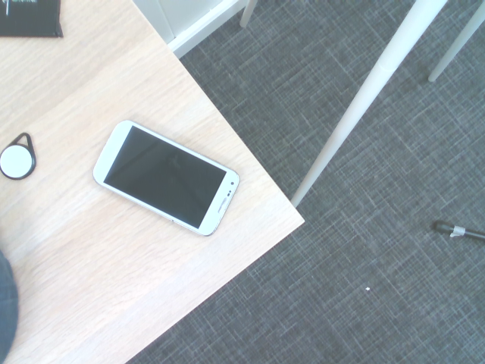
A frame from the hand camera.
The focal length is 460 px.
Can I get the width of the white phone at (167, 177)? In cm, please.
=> 6.3
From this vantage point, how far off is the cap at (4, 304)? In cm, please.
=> 39.1
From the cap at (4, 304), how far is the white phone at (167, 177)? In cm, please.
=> 17.2
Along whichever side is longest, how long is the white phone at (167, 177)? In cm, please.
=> 12.1
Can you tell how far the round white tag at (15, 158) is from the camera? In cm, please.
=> 41.4
